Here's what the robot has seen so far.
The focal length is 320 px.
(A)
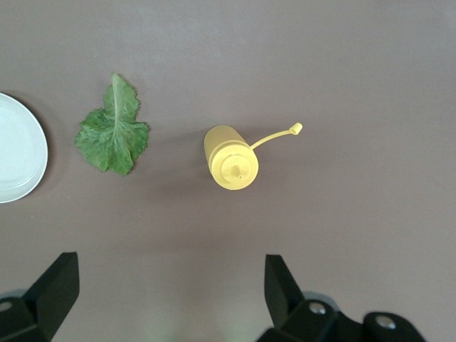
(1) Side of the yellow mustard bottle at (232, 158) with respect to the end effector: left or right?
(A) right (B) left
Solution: A
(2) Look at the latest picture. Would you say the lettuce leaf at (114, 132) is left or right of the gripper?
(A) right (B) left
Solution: B
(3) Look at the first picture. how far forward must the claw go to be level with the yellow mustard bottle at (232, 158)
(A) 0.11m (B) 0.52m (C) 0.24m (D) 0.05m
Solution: C
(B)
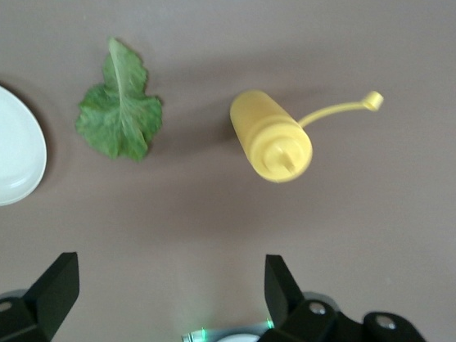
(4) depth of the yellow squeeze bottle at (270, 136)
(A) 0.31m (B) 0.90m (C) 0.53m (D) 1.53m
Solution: A
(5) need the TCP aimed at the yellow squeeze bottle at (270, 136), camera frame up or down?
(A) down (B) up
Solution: B
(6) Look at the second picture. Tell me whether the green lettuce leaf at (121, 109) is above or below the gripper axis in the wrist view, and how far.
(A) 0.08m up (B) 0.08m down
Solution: A
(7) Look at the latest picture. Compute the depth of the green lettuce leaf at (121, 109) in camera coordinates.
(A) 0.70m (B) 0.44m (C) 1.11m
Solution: B
